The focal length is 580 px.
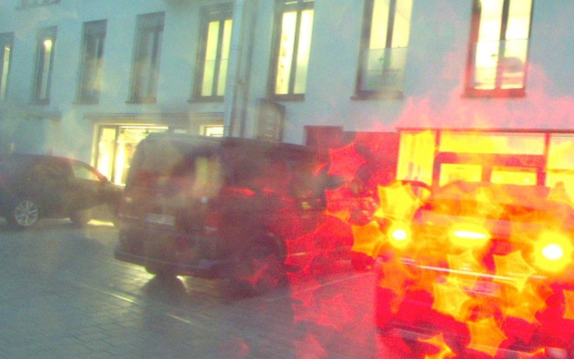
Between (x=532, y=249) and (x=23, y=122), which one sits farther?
(x=23, y=122)

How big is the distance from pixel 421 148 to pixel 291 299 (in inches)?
229

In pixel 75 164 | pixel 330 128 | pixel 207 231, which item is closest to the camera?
pixel 207 231

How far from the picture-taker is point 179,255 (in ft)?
23.5

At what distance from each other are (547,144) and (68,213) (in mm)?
9970

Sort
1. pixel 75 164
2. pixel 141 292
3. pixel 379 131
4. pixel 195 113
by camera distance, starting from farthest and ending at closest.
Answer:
pixel 75 164
pixel 195 113
pixel 379 131
pixel 141 292

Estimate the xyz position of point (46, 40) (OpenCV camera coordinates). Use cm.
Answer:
(-788, -437, 2021)

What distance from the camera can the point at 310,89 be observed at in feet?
44.1

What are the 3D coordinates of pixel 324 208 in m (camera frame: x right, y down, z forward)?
(0.56, 0.42, 8.63)

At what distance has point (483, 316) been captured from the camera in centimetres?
456

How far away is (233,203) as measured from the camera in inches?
275

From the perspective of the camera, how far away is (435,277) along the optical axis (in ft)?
15.7

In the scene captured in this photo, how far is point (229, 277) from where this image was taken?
7.57m

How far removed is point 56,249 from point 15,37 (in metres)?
13.4

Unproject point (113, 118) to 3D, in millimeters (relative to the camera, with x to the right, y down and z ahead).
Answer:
(-4955, -1672, 17280)

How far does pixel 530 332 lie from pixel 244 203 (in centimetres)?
378

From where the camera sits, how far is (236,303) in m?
7.20

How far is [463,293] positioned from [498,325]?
0.37m

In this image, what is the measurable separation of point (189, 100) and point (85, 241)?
5.47 meters

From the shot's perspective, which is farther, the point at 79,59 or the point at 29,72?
the point at 29,72

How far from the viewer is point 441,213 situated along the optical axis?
511 centimetres

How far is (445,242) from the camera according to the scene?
4.74m

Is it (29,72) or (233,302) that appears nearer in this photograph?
(233,302)
